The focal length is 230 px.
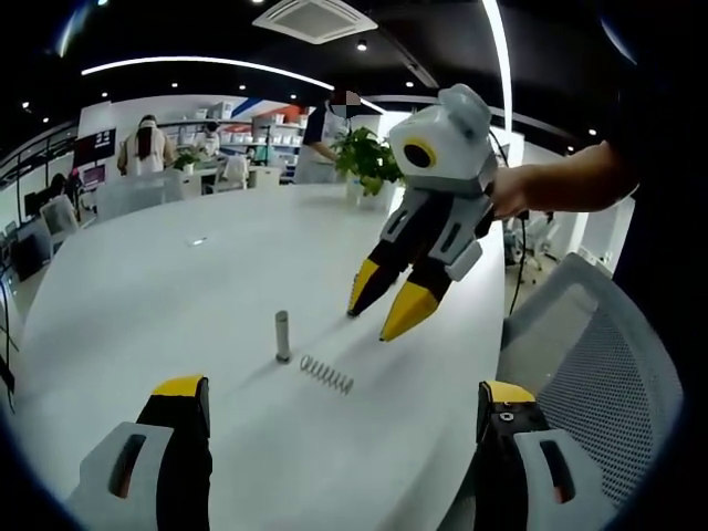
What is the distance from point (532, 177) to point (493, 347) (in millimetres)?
219

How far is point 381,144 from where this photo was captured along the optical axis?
77.6 centimetres

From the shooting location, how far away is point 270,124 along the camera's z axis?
3.327 m

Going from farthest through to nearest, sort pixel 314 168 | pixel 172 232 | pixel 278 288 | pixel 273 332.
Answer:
pixel 314 168 > pixel 172 232 > pixel 278 288 > pixel 273 332

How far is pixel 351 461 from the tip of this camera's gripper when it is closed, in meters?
0.082

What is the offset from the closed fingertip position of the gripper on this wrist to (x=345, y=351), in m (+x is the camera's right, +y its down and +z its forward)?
(-0.009, 0.022, 0.125)

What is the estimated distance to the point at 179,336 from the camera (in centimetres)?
20.9

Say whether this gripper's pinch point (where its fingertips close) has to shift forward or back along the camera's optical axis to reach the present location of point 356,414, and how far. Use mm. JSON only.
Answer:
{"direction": "forward", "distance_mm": 58}

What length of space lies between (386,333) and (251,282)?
246 mm

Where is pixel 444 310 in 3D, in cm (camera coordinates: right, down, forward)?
(14.2, 5.3, 33.3)

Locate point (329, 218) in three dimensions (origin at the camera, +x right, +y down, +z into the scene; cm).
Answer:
(-6.7, -17.7, 71.2)

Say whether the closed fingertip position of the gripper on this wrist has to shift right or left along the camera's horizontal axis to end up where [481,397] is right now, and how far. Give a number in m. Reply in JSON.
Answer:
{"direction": "right", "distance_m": 0.060}

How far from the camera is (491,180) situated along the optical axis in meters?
0.154

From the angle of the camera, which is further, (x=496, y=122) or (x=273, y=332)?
(x=496, y=122)

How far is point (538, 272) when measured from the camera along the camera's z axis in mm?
2977

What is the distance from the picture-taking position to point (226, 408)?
154mm

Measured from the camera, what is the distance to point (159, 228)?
49.8 cm

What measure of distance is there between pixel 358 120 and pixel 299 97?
5.858 feet

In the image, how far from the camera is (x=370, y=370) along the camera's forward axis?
0.221 m

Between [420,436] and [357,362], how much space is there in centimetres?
10.0

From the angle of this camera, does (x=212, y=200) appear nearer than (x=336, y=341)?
No

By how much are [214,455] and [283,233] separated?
1.606 ft

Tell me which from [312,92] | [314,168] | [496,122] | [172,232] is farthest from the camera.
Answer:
[312,92]

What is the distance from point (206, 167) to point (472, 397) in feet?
12.001

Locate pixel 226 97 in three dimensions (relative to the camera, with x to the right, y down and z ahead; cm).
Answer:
(-266.6, -380.9, 340.9)

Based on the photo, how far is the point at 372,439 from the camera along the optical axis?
0.152 meters

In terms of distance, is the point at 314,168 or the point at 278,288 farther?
the point at 314,168
